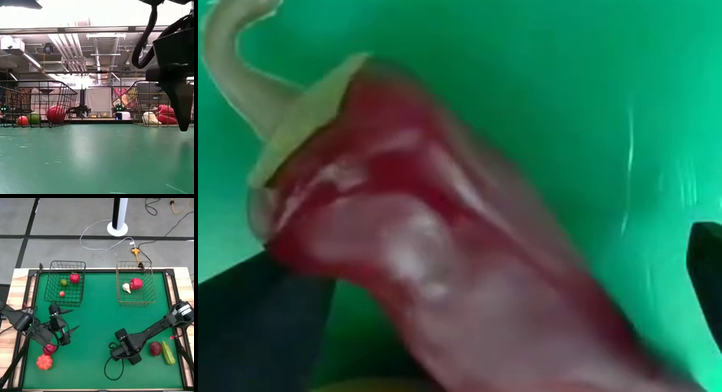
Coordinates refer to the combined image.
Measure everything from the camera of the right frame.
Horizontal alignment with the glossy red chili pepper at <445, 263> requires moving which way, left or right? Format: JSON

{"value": "left"}

